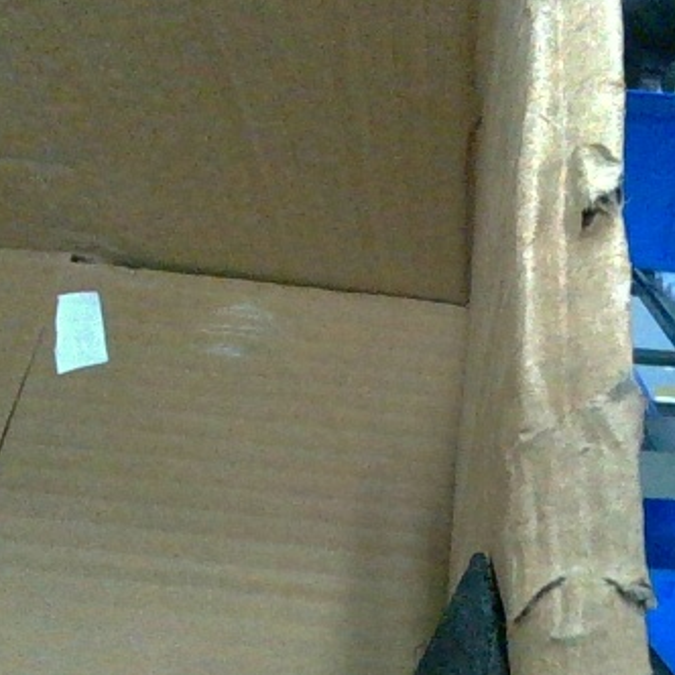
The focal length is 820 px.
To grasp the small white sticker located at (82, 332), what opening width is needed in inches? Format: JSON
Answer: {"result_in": 0.7}
